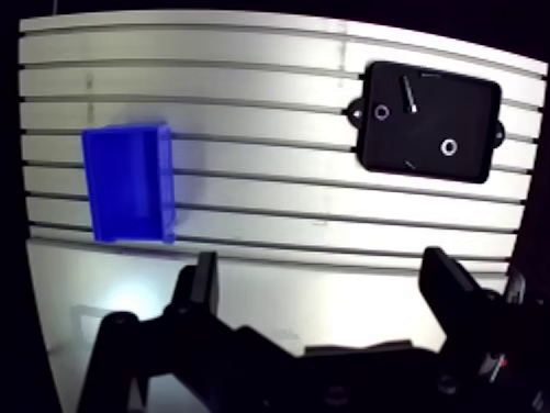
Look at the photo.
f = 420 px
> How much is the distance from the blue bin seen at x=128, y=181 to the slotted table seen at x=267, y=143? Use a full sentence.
Measured point to point, the blue bin seen at x=128, y=181 and the slotted table seen at x=267, y=143 are 8.0 inches apart.
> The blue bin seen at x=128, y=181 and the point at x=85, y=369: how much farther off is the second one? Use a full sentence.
Relative to the camera, the point at x=85, y=369 is deeper than the blue bin seen at x=128, y=181 by 4.0 inches.
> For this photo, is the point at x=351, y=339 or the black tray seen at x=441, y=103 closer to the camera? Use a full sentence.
Of the point at x=351, y=339 and the black tray seen at x=441, y=103, the one in front from the camera's view is the black tray seen at x=441, y=103.
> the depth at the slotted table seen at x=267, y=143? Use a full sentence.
The distance from the camera to the slotted table seen at x=267, y=143 is 22.3 inches.
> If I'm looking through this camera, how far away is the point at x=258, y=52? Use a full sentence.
The point at x=258, y=52 has a depth from the camera of 20.7 inches.
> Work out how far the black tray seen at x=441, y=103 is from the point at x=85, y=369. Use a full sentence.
A straight line from the black tray seen at x=441, y=103 to the point at x=85, y=369 would be 29.1 inches long.
